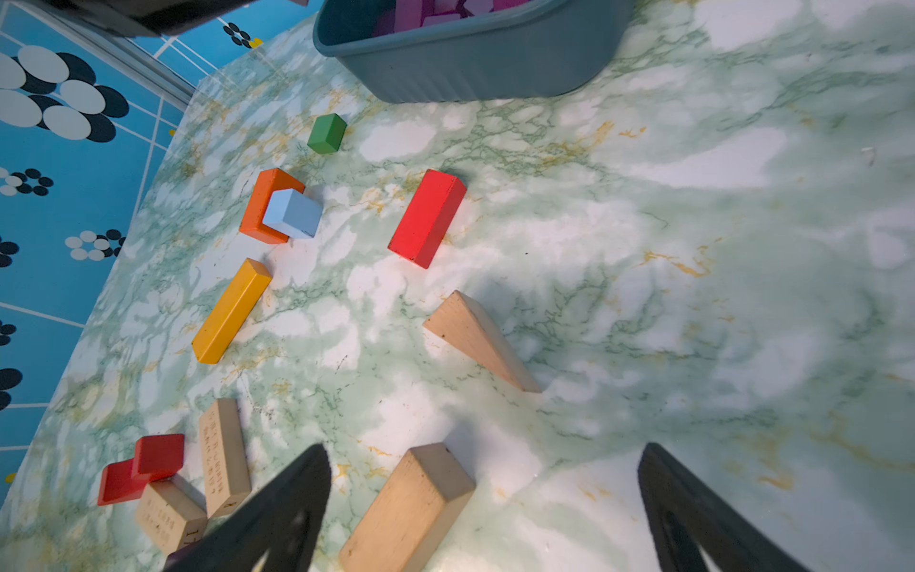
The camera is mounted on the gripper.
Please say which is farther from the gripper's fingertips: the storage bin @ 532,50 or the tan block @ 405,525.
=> the storage bin
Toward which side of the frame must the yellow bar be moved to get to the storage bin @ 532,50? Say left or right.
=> right
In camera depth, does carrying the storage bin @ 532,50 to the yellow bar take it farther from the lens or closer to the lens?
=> farther
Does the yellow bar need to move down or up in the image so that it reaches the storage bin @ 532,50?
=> up
